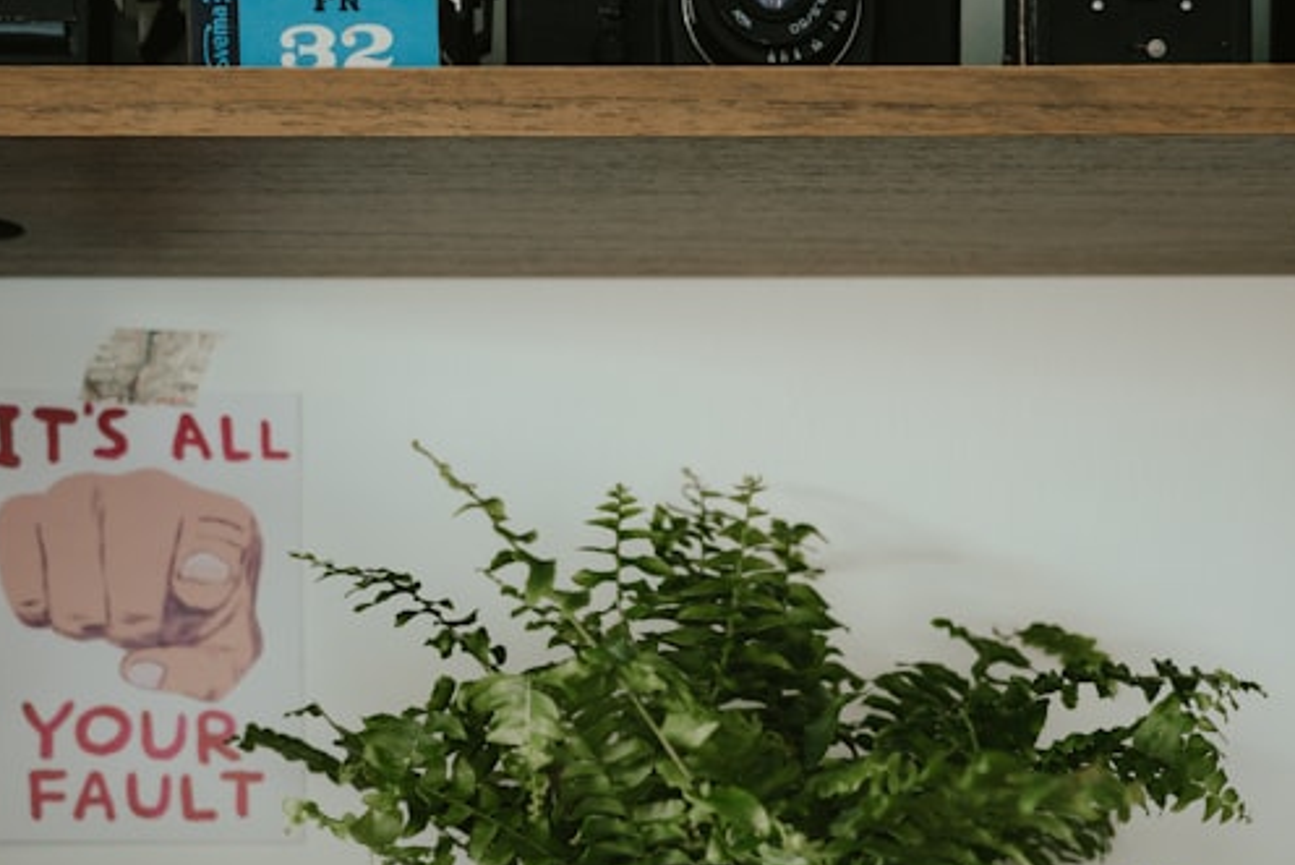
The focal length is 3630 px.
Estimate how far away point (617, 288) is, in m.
1.237
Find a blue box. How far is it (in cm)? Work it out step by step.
Pixel: (317, 24)
Opposite edges: (191, 24), (442, 24)
Apparent span = 442 - 191 = 251 px
Physical span ≈ 7.5 cm
Distance = focal length · physical span / apparent span = 3630 · 7.5 / 251 = 108.5 cm
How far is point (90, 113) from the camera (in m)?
1.057
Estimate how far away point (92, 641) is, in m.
1.227
